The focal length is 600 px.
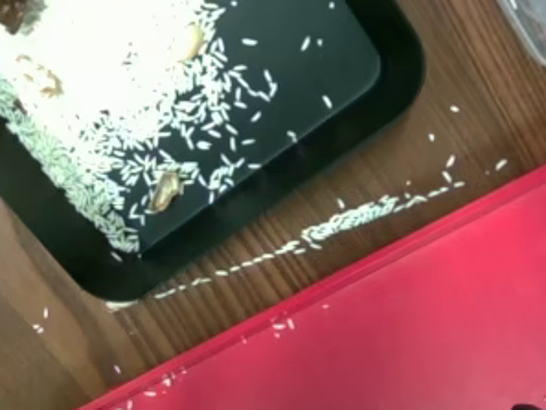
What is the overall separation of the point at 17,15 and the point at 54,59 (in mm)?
28

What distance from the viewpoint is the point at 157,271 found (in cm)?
30.6

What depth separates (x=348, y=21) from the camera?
0.286 m

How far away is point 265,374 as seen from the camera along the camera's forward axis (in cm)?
33.4

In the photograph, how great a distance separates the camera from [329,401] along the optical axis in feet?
1.115

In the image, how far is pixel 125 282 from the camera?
300mm

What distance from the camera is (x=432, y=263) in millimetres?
320

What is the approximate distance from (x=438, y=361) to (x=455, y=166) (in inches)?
4.27

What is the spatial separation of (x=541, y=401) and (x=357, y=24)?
23.2cm

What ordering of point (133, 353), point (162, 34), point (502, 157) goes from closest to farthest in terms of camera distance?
1. point (162, 34)
2. point (502, 157)
3. point (133, 353)

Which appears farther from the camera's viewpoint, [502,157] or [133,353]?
[133,353]

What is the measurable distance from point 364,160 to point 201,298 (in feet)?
0.371

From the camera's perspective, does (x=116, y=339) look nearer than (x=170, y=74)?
No

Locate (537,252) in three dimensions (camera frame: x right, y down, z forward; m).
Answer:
(0.136, 0.025, 0.321)

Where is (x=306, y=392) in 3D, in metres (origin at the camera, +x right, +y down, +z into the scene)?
(0.018, 0.106, 0.338)

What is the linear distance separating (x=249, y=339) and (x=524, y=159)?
0.169m

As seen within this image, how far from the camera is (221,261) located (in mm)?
317

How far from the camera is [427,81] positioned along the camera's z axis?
0.297 metres

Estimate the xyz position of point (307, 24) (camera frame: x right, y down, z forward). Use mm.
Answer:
(16, -84, 286)

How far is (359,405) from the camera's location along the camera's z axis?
34.1 cm

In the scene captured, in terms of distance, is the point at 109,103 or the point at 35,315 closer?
the point at 109,103

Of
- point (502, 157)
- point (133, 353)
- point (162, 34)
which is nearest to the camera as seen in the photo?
point (162, 34)

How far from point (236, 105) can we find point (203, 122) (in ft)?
0.060
